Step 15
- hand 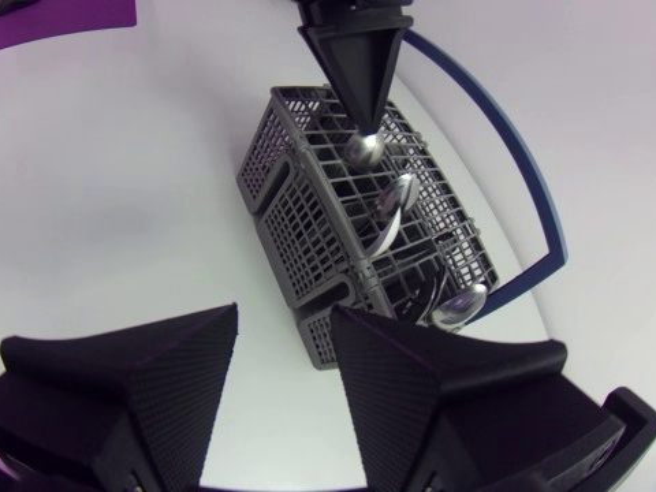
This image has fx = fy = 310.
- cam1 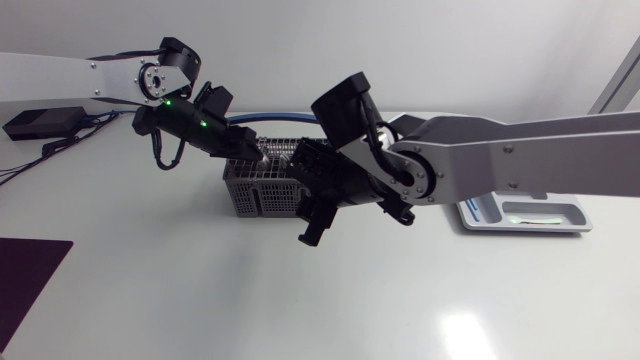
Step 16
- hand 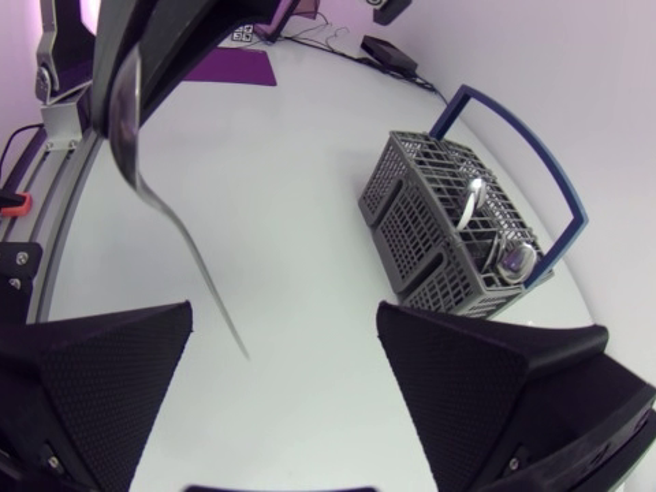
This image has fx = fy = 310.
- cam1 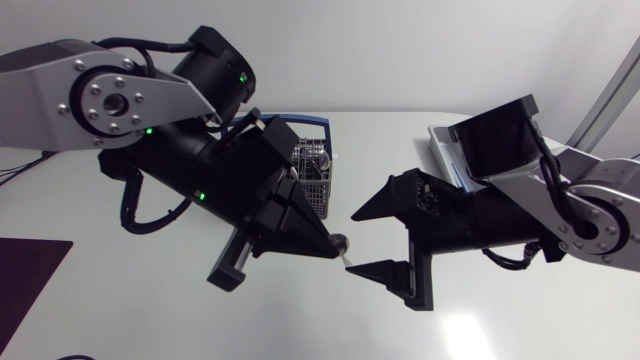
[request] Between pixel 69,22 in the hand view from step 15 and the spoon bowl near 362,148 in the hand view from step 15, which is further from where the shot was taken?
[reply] Of the spoon bowl near 362,148 in the hand view from step 15 and pixel 69,22 in the hand view from step 15, the one with the larger depth is pixel 69,22 in the hand view from step 15.
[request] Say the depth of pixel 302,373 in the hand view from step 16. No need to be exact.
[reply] Measured from the camera, pixel 302,373 in the hand view from step 16 is 266 mm away.
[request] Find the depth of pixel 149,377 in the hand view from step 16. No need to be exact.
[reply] Pixel 149,377 in the hand view from step 16 is at a depth of 67 mm.
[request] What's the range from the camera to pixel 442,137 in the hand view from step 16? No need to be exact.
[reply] The camera sees pixel 442,137 in the hand view from step 16 at a depth of 361 mm.
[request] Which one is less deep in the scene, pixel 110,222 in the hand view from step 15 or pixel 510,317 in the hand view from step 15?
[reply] In the depth comparison of pixel 110,222 in the hand view from step 15 and pixel 510,317 in the hand view from step 15, the closer one is pixel 110,222 in the hand view from step 15.
